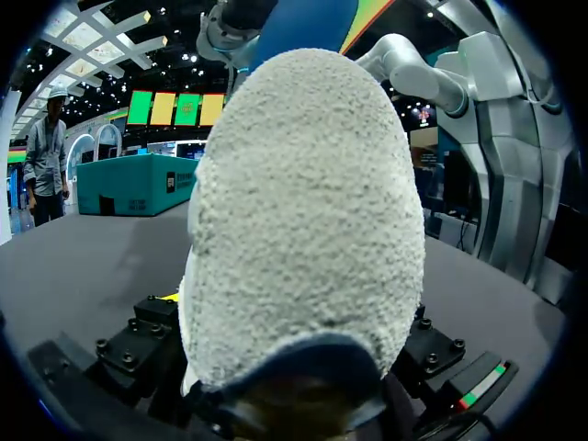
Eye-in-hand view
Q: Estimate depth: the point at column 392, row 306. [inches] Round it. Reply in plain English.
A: Relative to the camera, the point at column 392, row 306 sits at a depth of 2 in.
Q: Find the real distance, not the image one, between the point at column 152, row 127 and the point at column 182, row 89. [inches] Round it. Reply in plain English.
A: The distance of the point at column 152, row 127 from the point at column 182, row 89 is about 52 in.
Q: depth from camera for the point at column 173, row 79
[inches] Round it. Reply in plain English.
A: In this image, the depth of the point at column 173, row 79 is roughly 144 in.
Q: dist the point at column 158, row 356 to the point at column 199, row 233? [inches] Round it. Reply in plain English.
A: The direct distance between the point at column 158, row 356 and the point at column 199, row 233 works out to 2 in.
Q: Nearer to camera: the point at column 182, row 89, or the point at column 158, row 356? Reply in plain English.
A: Of the point at column 182, row 89 and the point at column 158, row 356, the shallower in depth is the point at column 158, row 356.
